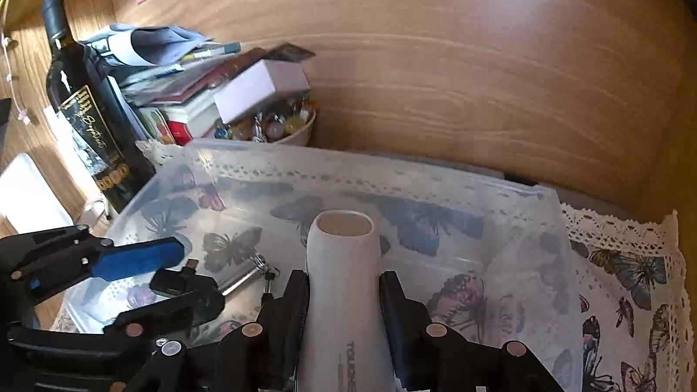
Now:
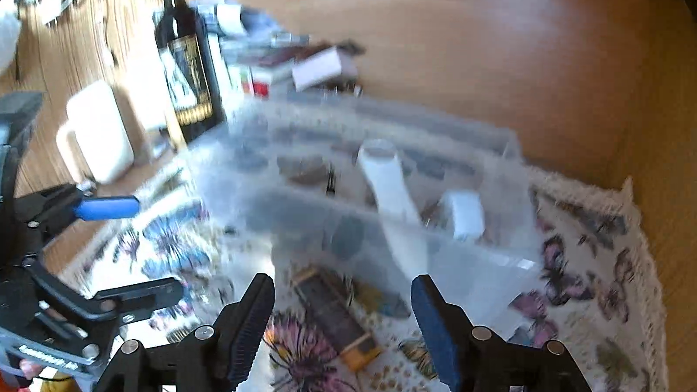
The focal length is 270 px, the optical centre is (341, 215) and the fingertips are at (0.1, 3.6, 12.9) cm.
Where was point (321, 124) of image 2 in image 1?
[259, 174]
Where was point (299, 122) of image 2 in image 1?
[231, 175]
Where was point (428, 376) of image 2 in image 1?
out of view
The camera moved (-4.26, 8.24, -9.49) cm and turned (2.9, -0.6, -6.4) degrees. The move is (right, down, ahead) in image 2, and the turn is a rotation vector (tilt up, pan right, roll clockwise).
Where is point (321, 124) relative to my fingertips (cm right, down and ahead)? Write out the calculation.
In image 1: (259, 174)
Lens distortion: small
Without the rotation = (259, 174) rotated by (-2.9, 0.6, 6.4) degrees = (267, 179)
Parallax in y = 179 − 124 = 55 px
Pixels from centre = 179 − 215 = -36 px
Depth = (focal length × move down − pixels from centre × move ahead) ÷ parallax = (270 × 8.24 − (-36) × (-9.49)) ÷ 55 = (2224.8 − 341.64) ÷ 55 = 1883.16 ÷ 55 = 34.2 cm
Right of the camera ≈ -2.6 cm
Down from the camera ≈ -12.0 cm
Offset = (right, down, depth) − fingertips = (-2.6, -12.0, 34.2) − (0.1, 3.6, 12.9) = (-2.7, -15.6, 21.3) cm
Between the fingers? no
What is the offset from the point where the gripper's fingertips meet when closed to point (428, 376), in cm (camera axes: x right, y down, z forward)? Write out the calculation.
In image 1: out of view, so can't triangulate
Depth ≈ 13.9 cm
Right of the camera ≈ 5.3 cm
Down from the camera ≈ 9.9 cm
Offset = (right, down, depth) − fingertips = (5.3, 9.9, 13.9) − (0.1, 3.6, 12.9) = (5.2, 6.3, 1.0) cm
Between the fingers? no
